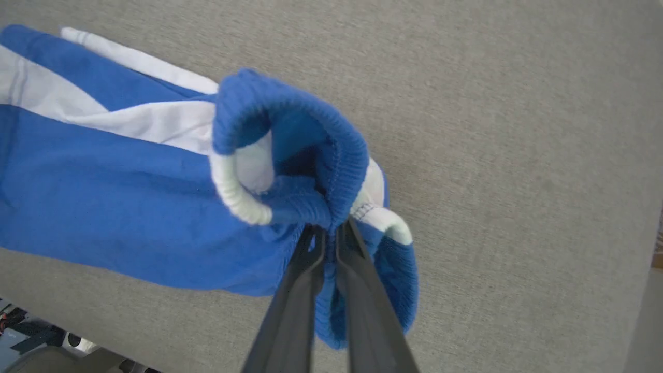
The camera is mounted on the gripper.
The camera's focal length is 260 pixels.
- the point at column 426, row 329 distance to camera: 18.1 cm
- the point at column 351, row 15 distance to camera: 19.6 cm
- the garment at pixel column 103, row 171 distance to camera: 17.2 cm
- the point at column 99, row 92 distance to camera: 17.8 cm
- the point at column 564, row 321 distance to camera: 18.5 cm
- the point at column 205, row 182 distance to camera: 17.4 cm
